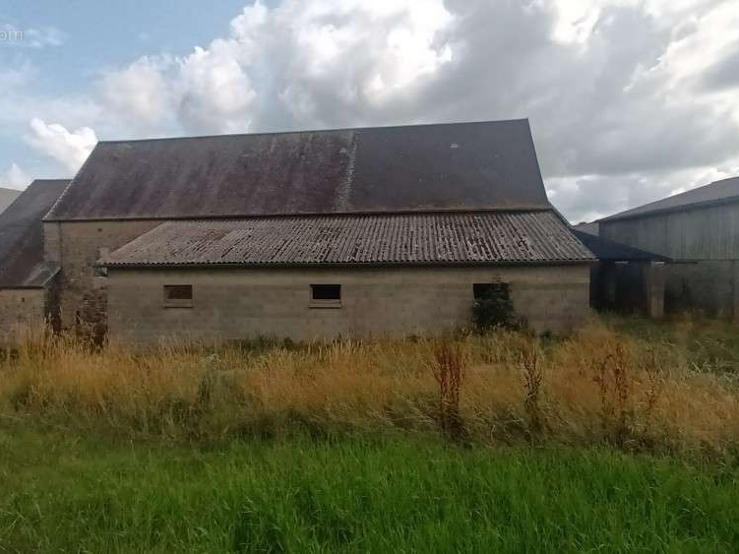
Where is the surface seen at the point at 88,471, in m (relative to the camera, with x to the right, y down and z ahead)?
(-2.37, 1.63, 3.57)

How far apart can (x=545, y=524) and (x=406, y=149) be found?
19.2 metres

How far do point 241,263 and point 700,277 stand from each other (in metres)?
16.7

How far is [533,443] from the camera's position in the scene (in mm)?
3977

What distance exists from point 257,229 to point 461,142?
10.3 m

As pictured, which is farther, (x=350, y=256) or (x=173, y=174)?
(x=173, y=174)

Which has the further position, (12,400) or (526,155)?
(526,155)

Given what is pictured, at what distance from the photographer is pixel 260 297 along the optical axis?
13.4 metres

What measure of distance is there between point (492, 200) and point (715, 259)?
798 centimetres

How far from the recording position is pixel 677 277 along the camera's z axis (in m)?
18.3

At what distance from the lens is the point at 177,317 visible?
13.7 m

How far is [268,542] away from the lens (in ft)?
8.78

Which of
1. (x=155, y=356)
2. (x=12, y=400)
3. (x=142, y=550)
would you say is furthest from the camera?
(x=155, y=356)

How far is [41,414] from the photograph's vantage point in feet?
15.9

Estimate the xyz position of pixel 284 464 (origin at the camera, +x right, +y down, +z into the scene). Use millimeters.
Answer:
(-686, 1504, 3506)

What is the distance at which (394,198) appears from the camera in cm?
1803

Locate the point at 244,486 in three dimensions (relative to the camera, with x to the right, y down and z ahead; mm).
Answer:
(-902, 1501, 3119)

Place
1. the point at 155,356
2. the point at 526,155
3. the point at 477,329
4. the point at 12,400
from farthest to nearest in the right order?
the point at 526,155 > the point at 477,329 > the point at 155,356 > the point at 12,400

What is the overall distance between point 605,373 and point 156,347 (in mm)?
12042

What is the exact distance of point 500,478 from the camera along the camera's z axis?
3210 millimetres

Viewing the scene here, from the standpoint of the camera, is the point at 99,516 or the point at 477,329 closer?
the point at 99,516

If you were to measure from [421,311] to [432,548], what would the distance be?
1078 centimetres

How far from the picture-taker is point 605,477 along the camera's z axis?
10.8 feet
